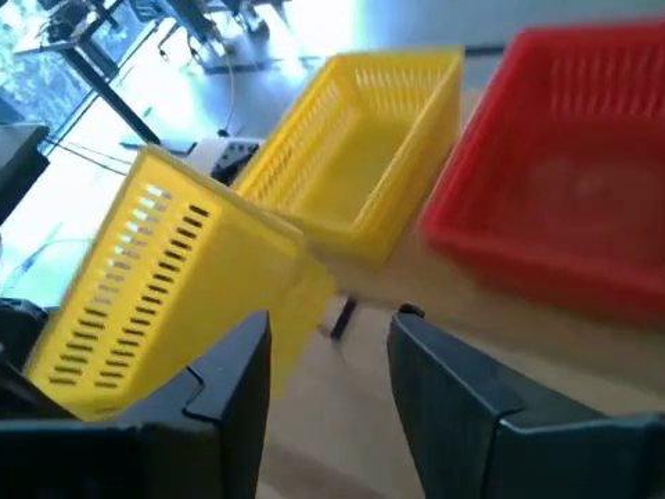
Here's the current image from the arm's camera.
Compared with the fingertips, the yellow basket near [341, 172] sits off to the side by 3.3cm right.
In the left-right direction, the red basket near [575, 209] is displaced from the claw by 15.8cm right.
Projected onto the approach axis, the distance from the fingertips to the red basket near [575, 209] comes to 15.8cm.
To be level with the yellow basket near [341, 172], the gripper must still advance 27.9cm.
